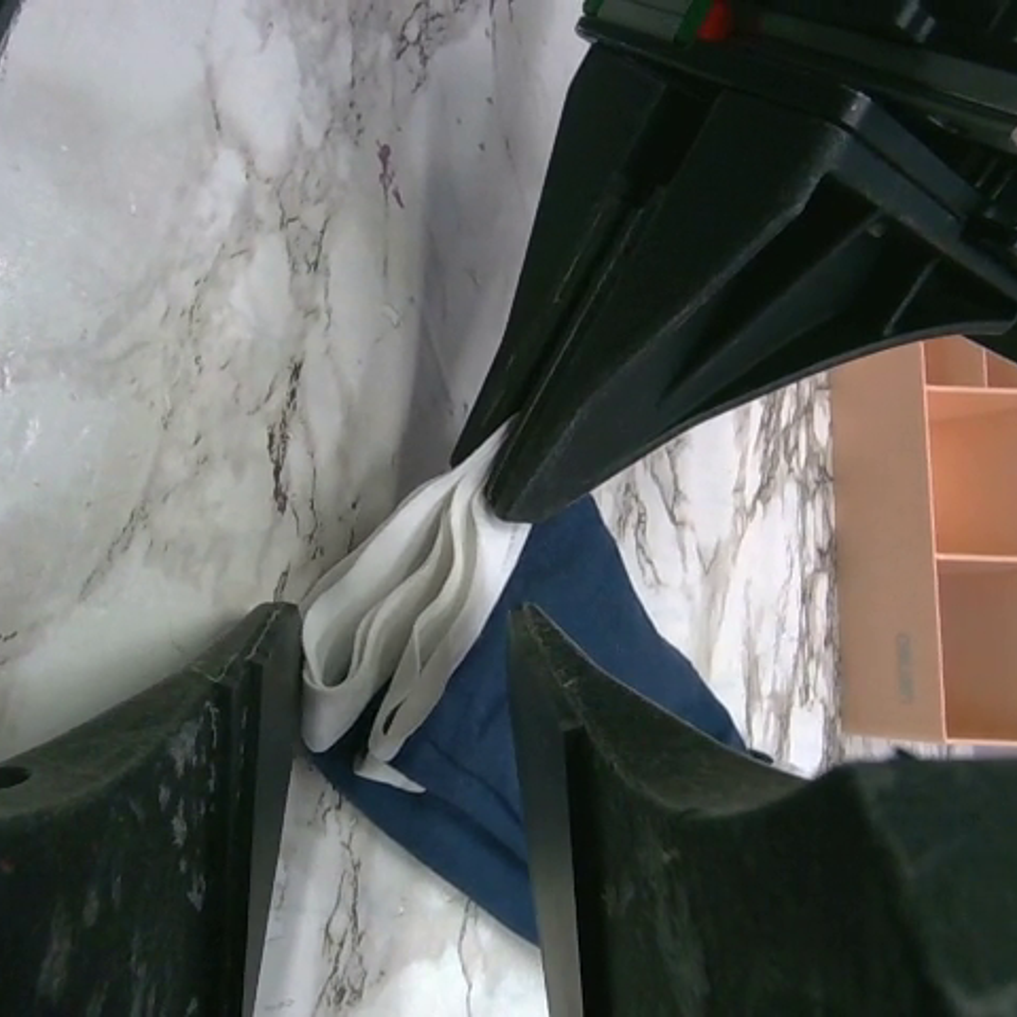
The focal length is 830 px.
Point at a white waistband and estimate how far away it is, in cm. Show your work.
Pixel: (403, 604)
Opposite edges: (339, 563), (484, 622)
Size in the image = sqrt((484 - 339)**2 + (622 - 563)**2) = 157 px
Physical size ~ 2.9 cm
Depth = focal length * physical size / size in the image = 830 * 2.9 / 157 = 15.3 cm
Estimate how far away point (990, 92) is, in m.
0.102
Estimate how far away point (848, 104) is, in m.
0.110
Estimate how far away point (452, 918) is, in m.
0.183
